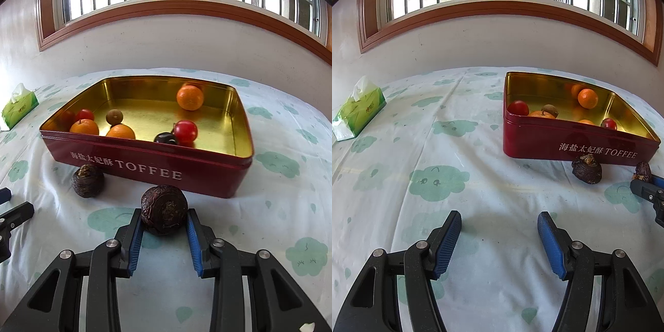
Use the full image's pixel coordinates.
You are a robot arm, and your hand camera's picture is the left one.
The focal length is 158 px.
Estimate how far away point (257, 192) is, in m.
0.141
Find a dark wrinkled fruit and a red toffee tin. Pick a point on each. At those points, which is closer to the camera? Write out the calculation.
Dark wrinkled fruit: pixel (164, 208), depth ≈ 10.6 cm
Red toffee tin: pixel (153, 171), depth ≈ 13.5 cm
Comparison: 10.6 < 13.5
Answer: dark wrinkled fruit
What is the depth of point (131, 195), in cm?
14.3
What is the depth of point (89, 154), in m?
0.142
